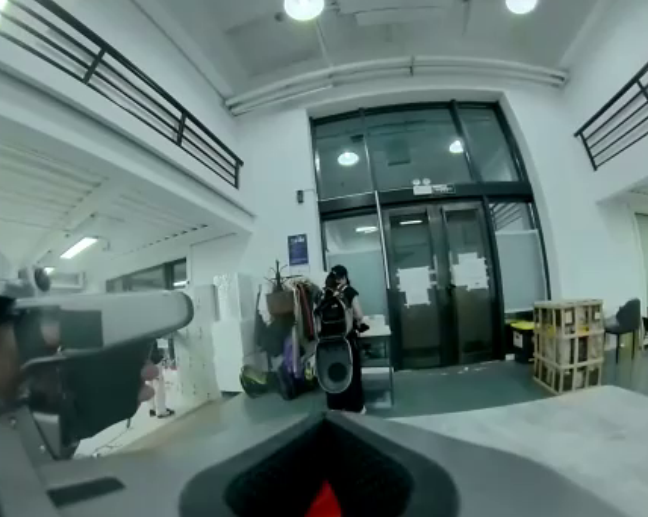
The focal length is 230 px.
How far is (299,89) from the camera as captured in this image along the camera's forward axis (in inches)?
140.01

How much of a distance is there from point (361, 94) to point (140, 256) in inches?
207.10

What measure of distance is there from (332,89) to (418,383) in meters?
4.825

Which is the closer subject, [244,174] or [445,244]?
[445,244]

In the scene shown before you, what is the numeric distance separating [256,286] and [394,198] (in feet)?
8.108

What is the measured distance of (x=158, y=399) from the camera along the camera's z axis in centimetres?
237.2

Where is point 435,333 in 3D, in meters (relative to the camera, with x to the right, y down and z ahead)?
(1.641, 1.054, 3.023)

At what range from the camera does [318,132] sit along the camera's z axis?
4.096 m

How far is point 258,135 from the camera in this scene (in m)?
3.909

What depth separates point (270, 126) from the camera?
389.9 centimetres

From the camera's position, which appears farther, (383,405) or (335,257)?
(335,257)

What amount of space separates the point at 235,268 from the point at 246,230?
2.039 feet

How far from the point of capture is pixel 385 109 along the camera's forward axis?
388.1 cm

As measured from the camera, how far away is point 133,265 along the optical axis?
168.11 inches

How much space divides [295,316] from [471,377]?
2387 millimetres

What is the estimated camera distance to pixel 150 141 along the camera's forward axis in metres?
1.733

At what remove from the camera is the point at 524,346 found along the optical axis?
2395mm

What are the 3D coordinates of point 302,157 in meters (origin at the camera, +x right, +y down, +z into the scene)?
(-0.350, -1.639, 3.664)

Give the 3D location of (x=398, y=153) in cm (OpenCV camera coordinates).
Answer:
(123.4, -179.1, 369.2)

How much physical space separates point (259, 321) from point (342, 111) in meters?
3.882

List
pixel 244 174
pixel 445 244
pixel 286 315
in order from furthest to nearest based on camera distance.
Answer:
pixel 244 174 → pixel 445 244 → pixel 286 315

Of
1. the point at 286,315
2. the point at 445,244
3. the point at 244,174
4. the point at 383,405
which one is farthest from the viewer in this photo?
the point at 244,174
